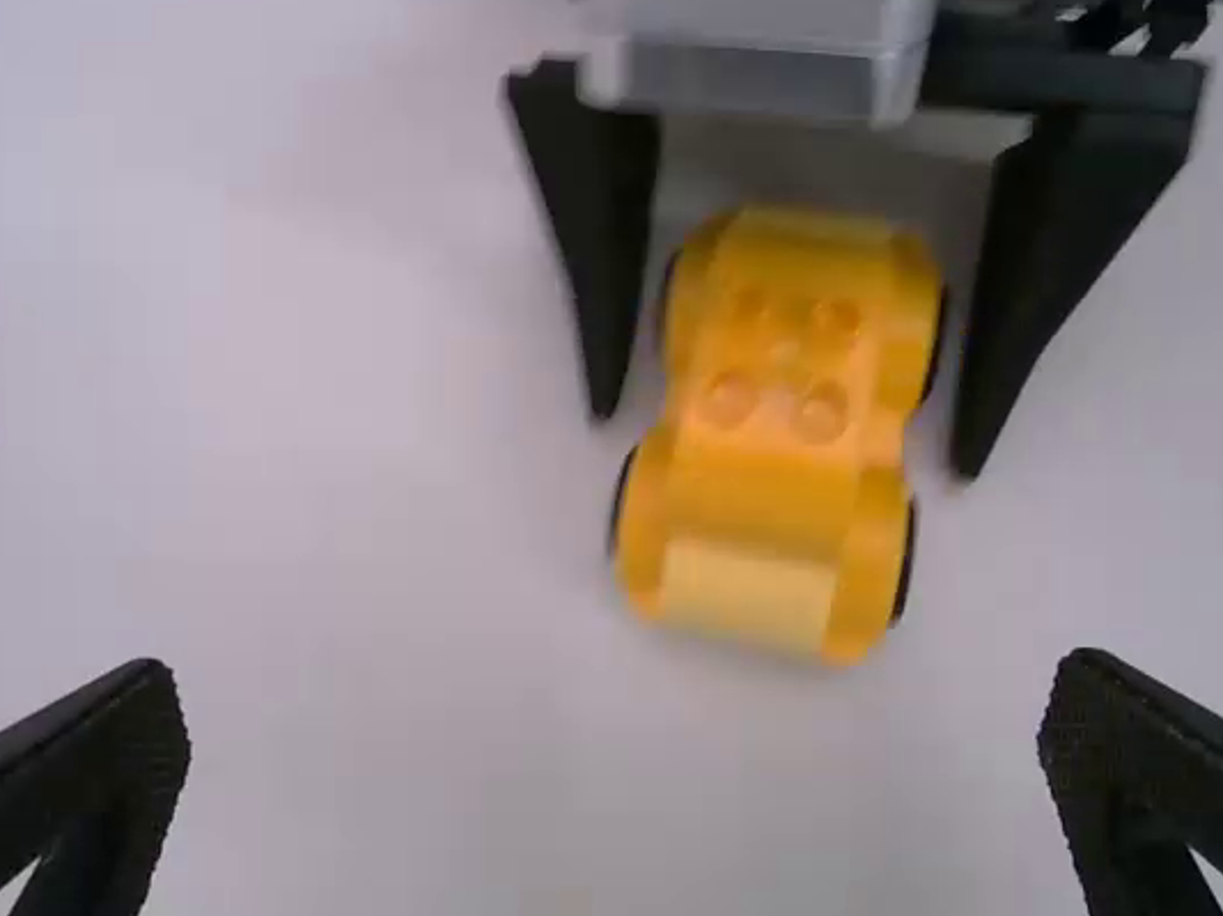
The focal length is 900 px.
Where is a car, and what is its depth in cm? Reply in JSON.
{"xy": [762, 508], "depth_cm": 16.5}
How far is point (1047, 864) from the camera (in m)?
0.175
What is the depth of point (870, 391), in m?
0.174
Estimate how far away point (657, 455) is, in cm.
18.2
